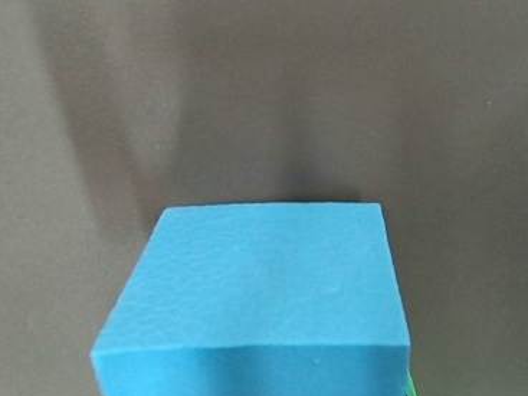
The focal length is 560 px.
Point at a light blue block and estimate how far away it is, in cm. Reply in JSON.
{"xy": [249, 353], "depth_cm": 9.8}
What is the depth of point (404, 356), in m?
0.099
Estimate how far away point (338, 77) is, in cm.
14.1
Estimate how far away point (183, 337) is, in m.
0.099
